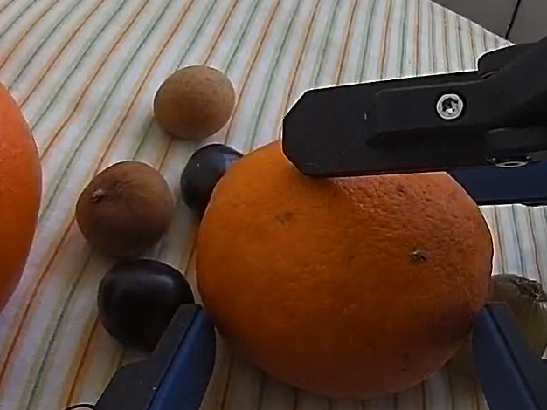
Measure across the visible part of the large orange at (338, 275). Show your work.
Actual size: about 6.6 cm
Edge pixels: (196, 250), (482, 302)
Size in pixels = sqrt((482 - 196)^2 + (302 - 250)^2) = 291 px
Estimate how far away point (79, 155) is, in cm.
15.4
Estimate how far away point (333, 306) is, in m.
0.10
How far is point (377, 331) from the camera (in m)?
0.10
